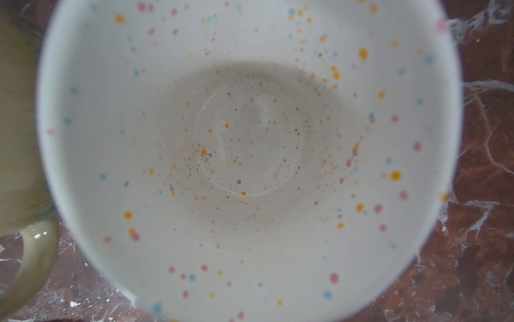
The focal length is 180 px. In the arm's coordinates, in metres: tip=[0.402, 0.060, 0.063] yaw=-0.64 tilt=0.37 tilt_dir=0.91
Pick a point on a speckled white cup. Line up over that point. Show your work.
Speckled white cup: at (249, 132)
Spot straight below the gripper: (247, 220)
Error right in the picture: about 0.002 m
Error up in the picture: about 0.066 m
Picture right, in the arm's axes = (cos(yaw), sin(yaw)) = (cos(-0.64), sin(-0.64)) = (0.802, -0.597)
Picture up, in the arm's axes = (-sin(yaw), cos(yaw)) = (0.597, 0.802)
Move = error right * picture right + error up * picture up = 0.002 * (0.802, -0.597) + 0.066 * (0.597, 0.802) = (0.041, 0.052) m
New position = tip + move = (0.402, 0.060) + (0.041, 0.052) = (0.443, 0.112) m
Distance to move = sqrt(0.041^2 + 0.052^2) = 0.066 m
Lined up before moving (within 0.02 m)? 0.066 >= 0.02, so no
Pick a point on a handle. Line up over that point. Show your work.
Handle: at (40, 235)
Spot straight below the gripper: (247, 220)
Error right in the picture: about -0.121 m
Error up in the picture: about 0.010 m, ignoring height (the point only appears below the landing spot because of the viewpoint)
Picture right, in the arm's axes = (cos(yaw), sin(yaw)) = (cos(-0.64), sin(-0.64)) = (0.802, -0.597)
Picture up, in the arm's axes = (-sin(yaw), cos(yaw)) = (0.597, 0.802)
Move = error right * picture right + error up * picture up = -0.121 * (0.802, -0.597) + 0.010 * (0.597, 0.802) = (-0.091, 0.080) m
New position = tip + move = (0.402, 0.060) + (-0.091, 0.080) = (0.311, 0.140) m
Distance to move = sqrt((-0.091)^2 + 0.080^2) = 0.121 m
Lined up before moving (within 0.02 m)? 0.121 >= 0.02, so no
